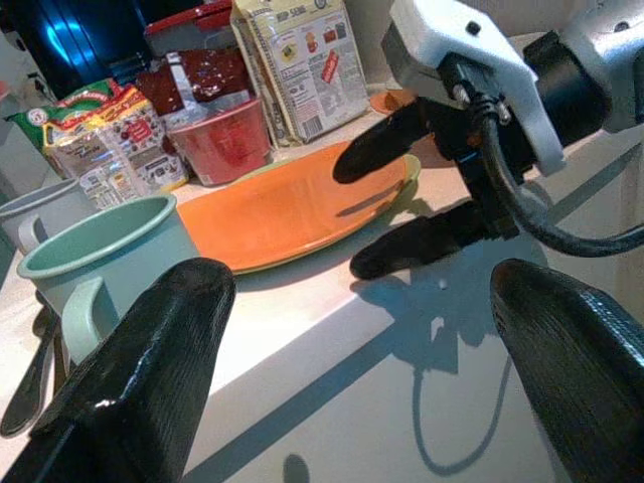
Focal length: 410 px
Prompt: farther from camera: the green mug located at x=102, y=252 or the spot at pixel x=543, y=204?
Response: the spot at pixel x=543, y=204

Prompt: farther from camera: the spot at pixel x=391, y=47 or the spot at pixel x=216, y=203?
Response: the spot at pixel x=216, y=203

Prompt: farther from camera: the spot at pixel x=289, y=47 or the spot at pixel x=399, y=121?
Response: the spot at pixel x=289, y=47

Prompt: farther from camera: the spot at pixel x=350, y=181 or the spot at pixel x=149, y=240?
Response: the spot at pixel x=350, y=181

